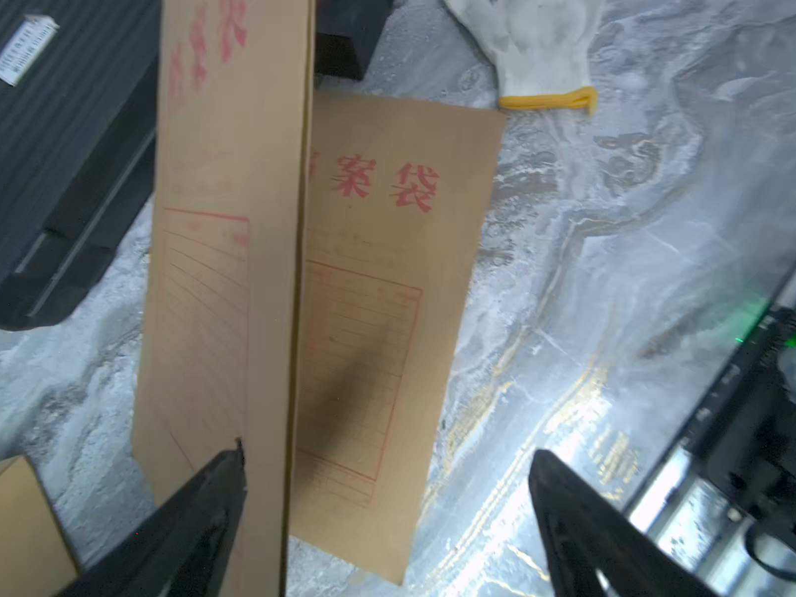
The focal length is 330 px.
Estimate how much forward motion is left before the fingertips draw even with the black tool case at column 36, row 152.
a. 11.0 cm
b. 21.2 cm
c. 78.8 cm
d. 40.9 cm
b. 21.2 cm
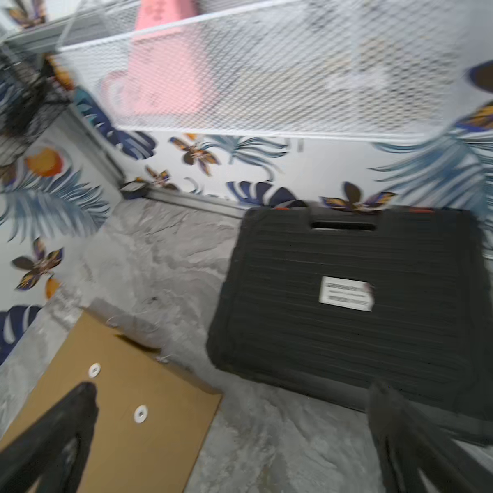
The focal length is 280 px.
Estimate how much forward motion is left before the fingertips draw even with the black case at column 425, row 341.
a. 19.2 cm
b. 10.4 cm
a. 19.2 cm
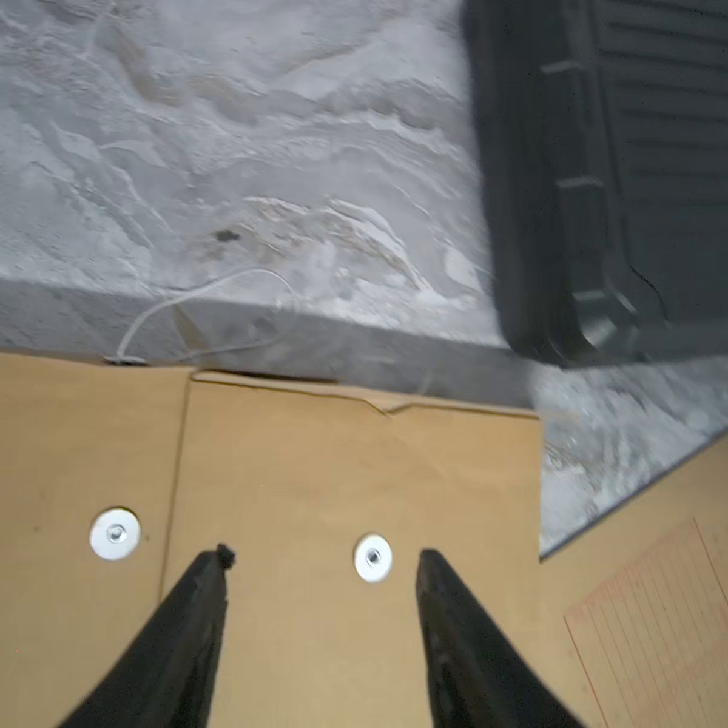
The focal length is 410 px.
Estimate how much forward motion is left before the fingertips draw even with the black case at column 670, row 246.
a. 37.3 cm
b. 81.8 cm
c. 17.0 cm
c. 17.0 cm
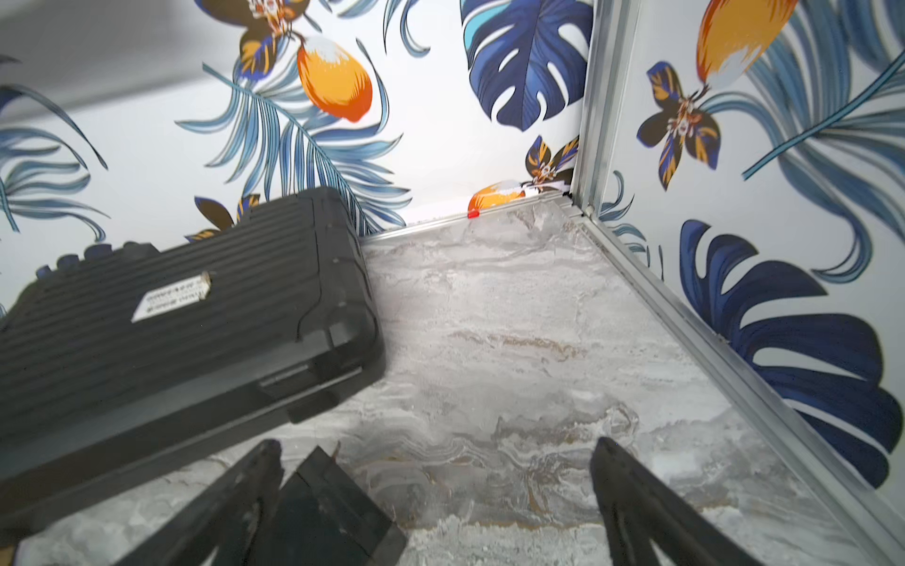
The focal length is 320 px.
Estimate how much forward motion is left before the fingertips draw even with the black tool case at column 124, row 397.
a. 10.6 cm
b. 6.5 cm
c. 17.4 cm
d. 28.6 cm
a. 10.6 cm
